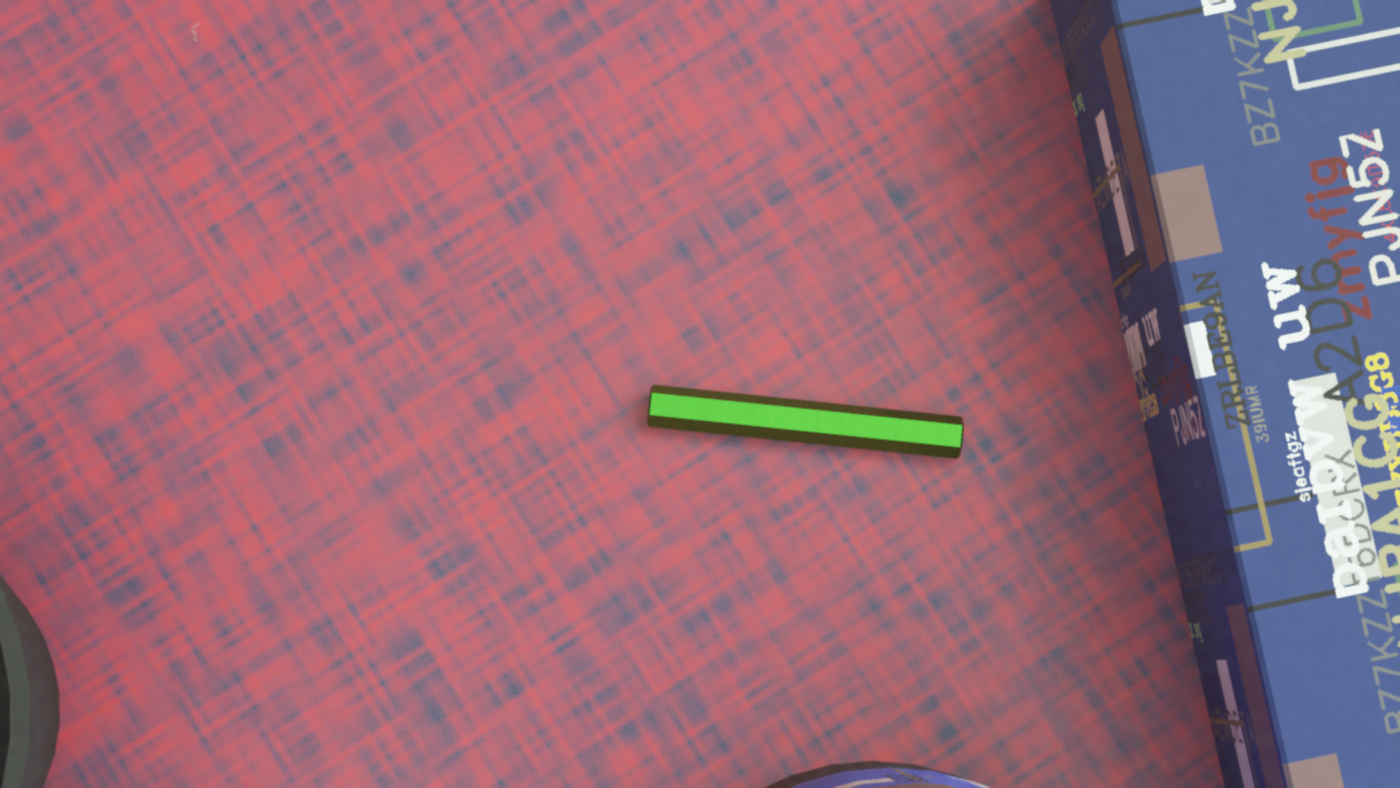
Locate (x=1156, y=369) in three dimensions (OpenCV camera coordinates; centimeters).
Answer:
(8.0, -0.4, 49.3)

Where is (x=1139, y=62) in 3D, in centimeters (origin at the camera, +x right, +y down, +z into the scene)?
(7.2, -5.5, 46.5)

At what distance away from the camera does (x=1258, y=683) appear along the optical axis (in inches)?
18.13

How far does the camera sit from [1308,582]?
17.98 inches

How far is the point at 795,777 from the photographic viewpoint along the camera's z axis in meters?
0.50

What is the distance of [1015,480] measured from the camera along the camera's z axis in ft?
1.70

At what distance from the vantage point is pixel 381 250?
1.706ft

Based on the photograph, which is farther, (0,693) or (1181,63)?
(0,693)

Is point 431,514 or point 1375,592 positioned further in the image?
point 431,514

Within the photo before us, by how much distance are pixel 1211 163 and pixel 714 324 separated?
0.10 meters

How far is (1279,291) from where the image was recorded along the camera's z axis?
0.46 meters

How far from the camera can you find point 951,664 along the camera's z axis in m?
0.51

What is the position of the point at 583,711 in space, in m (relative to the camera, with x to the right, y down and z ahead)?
(-0.021, 0.058, 0.512)

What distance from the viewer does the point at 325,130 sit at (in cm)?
52.2

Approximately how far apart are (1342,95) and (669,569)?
0.15 meters

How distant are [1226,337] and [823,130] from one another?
9.7 cm

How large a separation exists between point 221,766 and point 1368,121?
0.758ft

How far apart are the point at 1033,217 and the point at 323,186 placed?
13.1 centimetres

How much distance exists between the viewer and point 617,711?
1.680 feet

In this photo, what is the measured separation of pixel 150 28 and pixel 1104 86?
0.18m

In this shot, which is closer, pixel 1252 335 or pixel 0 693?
pixel 1252 335
